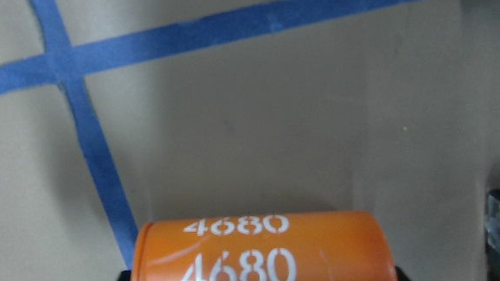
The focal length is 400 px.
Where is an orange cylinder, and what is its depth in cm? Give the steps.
Position in the image: (287, 276)
Edge pixels: (132, 276), (395, 276)
Size in pixels = 395 - 132 = 263 px
Actual size ~ 8.0 cm
Depth = focal length * actual size / size in pixels = 400 * 8.0 / 263 = 12.2 cm
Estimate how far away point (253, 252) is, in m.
0.124
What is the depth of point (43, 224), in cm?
15.9
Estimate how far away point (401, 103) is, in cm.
14.4
